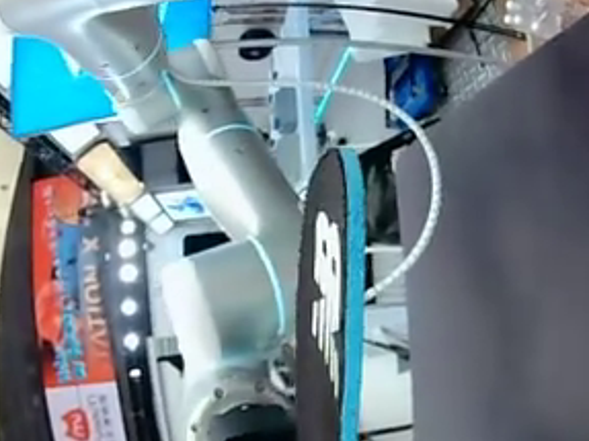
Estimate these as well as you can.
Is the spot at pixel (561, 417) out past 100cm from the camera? no
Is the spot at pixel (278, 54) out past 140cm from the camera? yes
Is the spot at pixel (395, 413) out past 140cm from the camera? yes
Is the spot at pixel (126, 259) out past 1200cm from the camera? no
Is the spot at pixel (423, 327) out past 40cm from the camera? yes
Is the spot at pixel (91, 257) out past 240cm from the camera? yes
